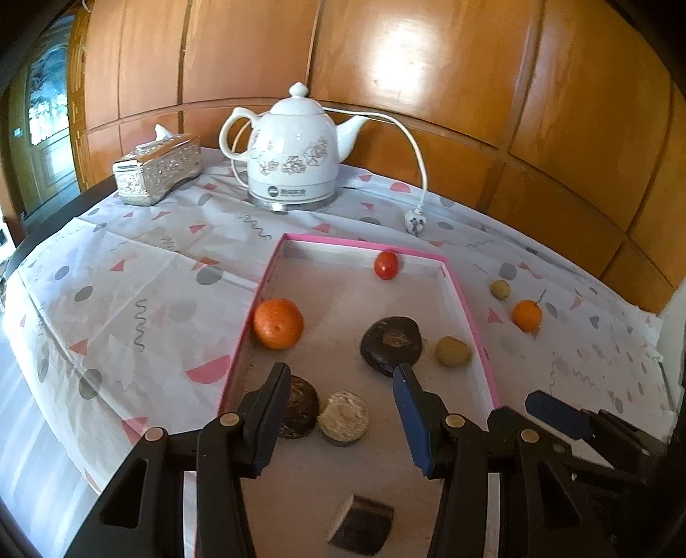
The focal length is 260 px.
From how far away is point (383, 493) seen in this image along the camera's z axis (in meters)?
0.133

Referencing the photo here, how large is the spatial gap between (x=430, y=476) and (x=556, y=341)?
0.340 meters

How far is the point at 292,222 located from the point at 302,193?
5.8cm

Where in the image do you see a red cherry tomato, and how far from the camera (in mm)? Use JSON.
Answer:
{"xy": [386, 264], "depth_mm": 268}

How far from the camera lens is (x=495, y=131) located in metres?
0.337

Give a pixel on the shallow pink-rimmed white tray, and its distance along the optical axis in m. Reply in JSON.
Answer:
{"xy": [329, 300], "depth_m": 0.248}

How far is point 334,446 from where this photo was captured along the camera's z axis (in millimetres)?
154

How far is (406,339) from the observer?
192 mm

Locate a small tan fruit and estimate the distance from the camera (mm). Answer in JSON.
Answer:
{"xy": [452, 351], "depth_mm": 199}

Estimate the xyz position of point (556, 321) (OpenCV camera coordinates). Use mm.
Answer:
(323, 33, 296)

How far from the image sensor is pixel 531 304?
26.0 cm

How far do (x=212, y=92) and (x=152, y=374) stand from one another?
0.622 metres

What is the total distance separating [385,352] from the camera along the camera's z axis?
0.187m

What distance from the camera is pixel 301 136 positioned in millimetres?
308

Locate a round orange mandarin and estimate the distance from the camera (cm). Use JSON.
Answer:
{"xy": [278, 323], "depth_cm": 18.1}

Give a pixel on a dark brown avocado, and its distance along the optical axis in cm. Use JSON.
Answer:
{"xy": [391, 344], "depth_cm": 19.0}

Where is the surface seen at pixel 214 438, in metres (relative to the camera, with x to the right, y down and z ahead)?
(-0.038, 0.042, 0.064)

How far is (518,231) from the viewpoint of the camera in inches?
16.95

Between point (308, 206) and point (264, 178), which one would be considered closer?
point (264, 178)

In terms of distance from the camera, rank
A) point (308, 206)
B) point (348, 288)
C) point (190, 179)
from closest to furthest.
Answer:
point (348, 288) < point (308, 206) < point (190, 179)

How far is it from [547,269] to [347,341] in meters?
0.425

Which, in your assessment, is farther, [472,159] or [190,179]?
[190,179]
